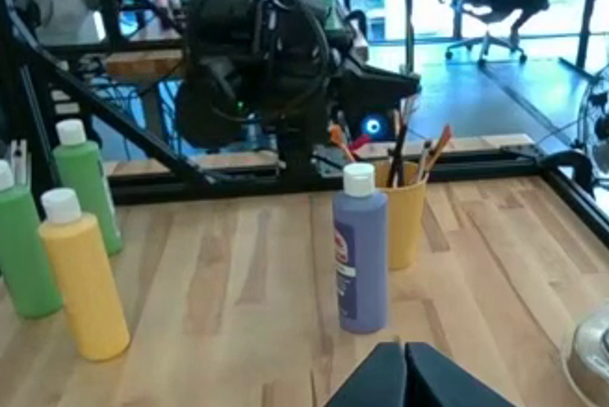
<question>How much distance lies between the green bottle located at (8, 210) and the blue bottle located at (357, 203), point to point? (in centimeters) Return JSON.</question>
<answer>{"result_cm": 33}</answer>
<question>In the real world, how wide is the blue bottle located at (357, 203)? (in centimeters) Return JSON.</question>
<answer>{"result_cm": 5}</answer>
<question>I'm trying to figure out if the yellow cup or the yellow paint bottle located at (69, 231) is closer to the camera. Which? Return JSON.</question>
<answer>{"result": "yellow paint bottle"}</answer>
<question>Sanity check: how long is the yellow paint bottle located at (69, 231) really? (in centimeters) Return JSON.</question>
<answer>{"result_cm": 16}</answer>
